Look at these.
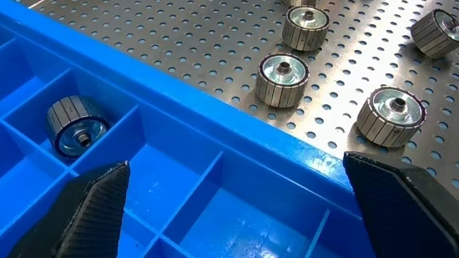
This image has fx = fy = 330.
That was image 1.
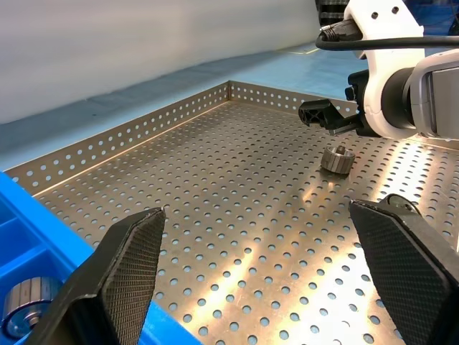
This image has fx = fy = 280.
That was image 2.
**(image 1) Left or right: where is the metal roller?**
right

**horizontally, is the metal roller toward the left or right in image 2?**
right

